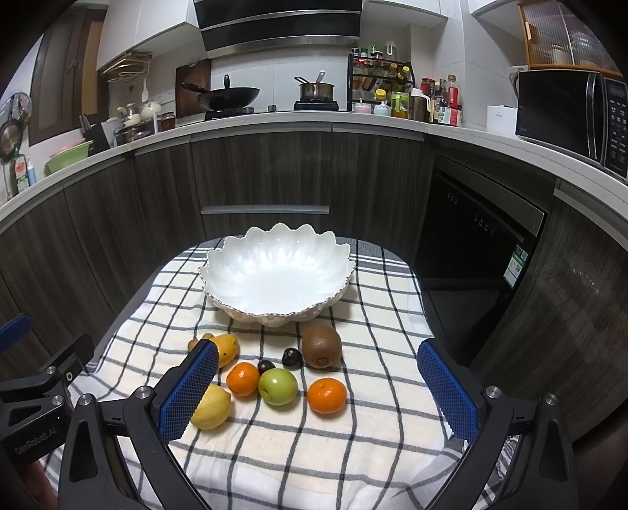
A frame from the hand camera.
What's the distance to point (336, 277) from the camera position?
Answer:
45.6 cm.
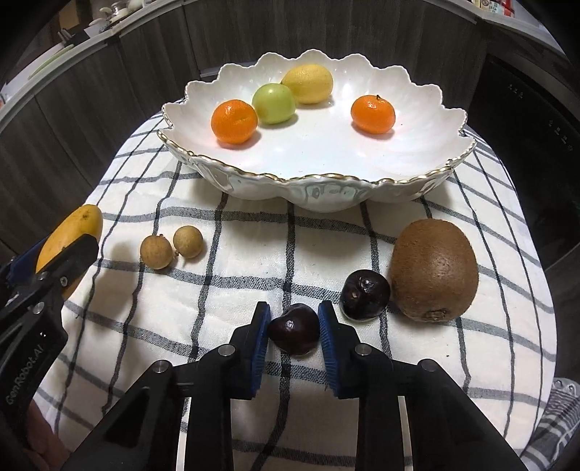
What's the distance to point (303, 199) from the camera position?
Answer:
11.2 cm.
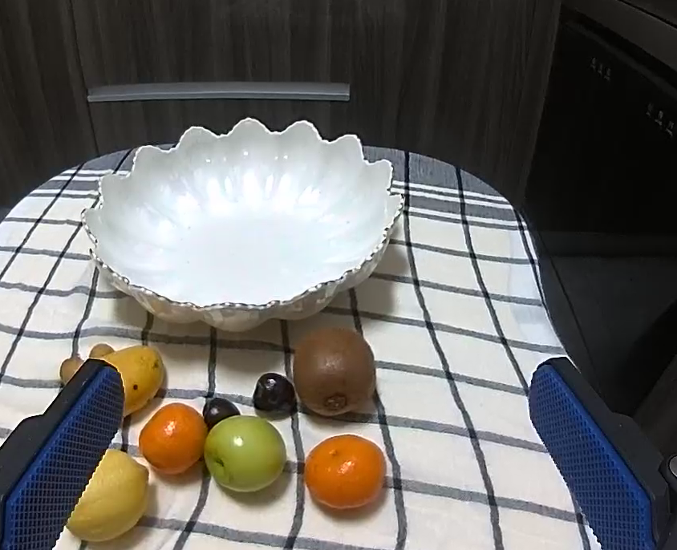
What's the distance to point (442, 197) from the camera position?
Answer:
54.3 cm.
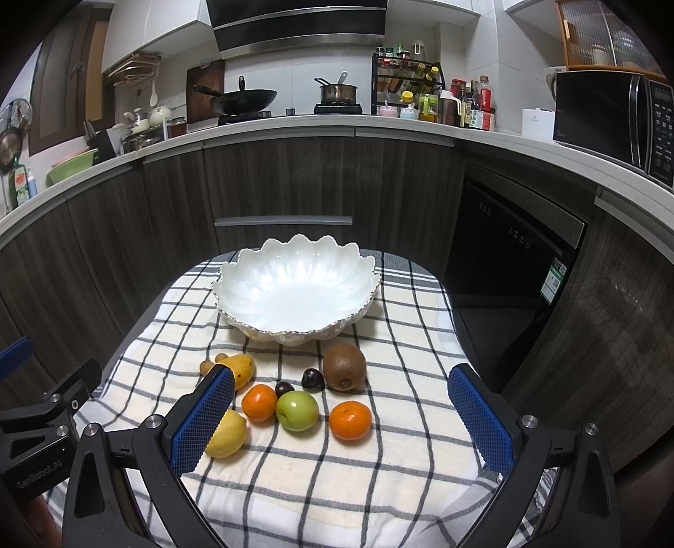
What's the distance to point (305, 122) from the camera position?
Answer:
73.8 cm.
